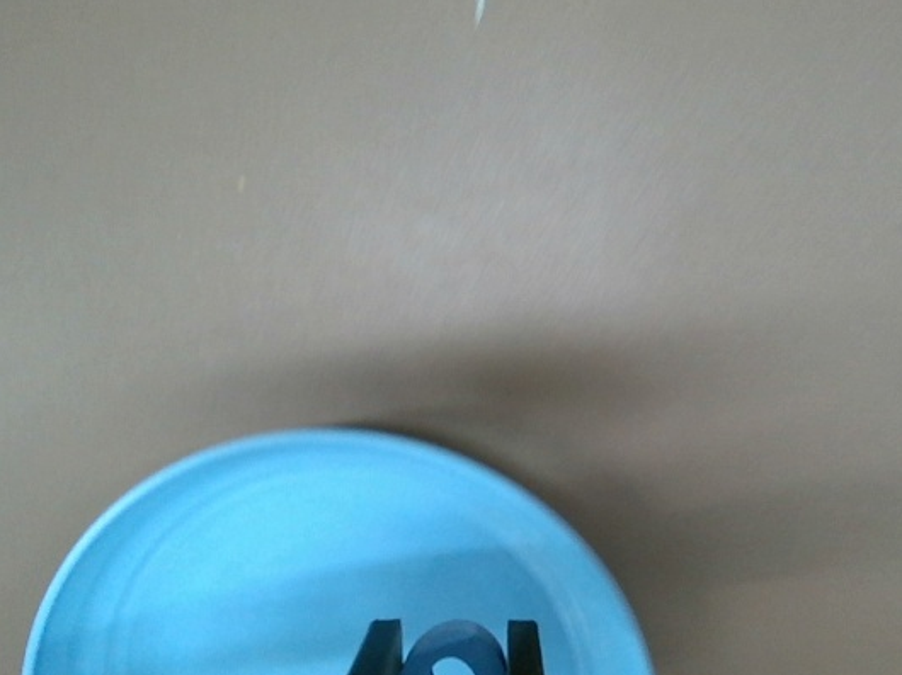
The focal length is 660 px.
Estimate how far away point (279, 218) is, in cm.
20.4
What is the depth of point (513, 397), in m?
0.21
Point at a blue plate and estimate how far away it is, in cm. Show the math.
Pixel: (225, 589)
Edge pixels: (33, 628), (598, 562)
Size in the image = √((598 - 33)² + (628 - 562)²) = 569 px
Actual size ≈ 17.2 cm
Depth = focal length · actual size / size in the image = 660 · 17.2 / 569 = 20.0 cm
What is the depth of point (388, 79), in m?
0.20
